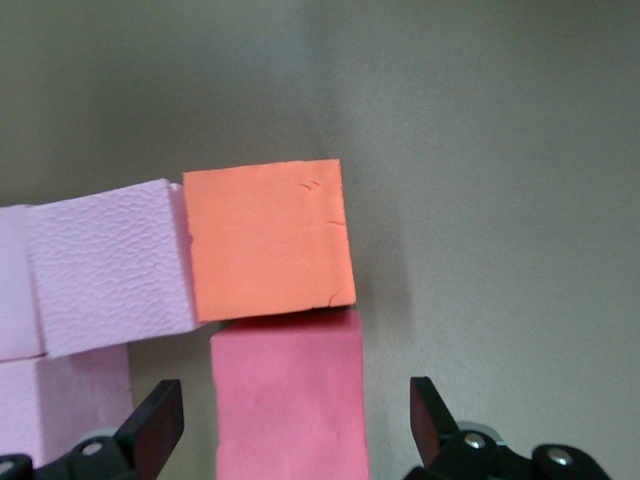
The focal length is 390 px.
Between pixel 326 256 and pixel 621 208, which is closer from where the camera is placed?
pixel 326 256

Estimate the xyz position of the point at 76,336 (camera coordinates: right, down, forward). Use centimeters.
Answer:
(-9.5, 3.7, 14.8)

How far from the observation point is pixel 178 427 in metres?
0.146

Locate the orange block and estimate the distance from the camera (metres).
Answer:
(268,240), 0.151 metres

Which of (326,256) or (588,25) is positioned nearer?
(326,256)

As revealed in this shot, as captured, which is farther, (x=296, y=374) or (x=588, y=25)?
(x=588, y=25)

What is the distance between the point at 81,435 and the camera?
0.169 metres

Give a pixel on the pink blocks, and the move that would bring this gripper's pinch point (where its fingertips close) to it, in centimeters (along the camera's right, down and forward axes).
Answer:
(110, 270), offset (-7.1, -4.9, -1.5)

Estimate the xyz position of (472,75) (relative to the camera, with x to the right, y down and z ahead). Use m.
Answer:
(0.081, -0.090, 0.208)

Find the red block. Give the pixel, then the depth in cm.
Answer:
(290, 400), 14.2 cm

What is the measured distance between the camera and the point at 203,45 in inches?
8.61

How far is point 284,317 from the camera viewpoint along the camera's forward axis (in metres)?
0.165

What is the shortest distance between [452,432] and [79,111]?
0.807 ft

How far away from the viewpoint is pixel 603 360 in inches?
7.79

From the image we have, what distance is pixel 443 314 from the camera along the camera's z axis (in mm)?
204

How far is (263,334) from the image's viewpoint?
145mm

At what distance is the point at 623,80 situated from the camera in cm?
20.3

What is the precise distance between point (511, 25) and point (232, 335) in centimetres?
21.4

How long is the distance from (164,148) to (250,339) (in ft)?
0.428

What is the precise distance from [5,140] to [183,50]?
11.6cm
